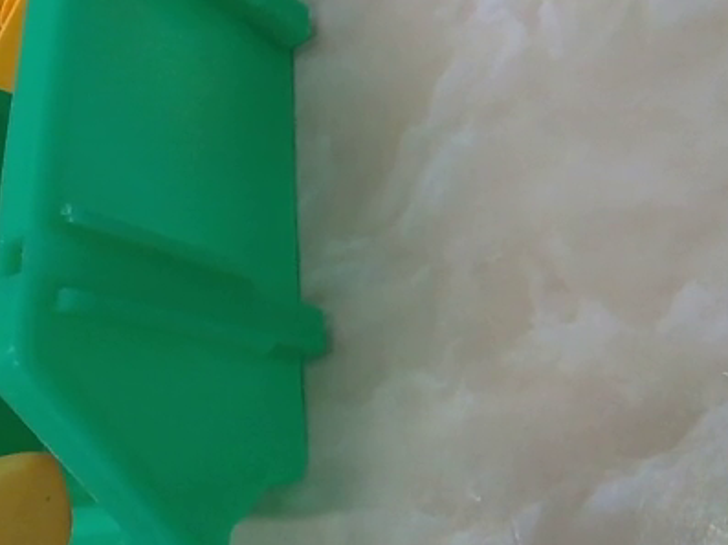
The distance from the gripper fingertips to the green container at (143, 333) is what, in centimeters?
~6.2 cm.
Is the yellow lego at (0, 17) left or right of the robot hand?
Left.
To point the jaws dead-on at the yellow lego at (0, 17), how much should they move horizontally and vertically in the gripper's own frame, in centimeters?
10.5 cm to the left, 3.9 cm up.
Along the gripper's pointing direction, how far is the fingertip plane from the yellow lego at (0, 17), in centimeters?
~11.6 cm.
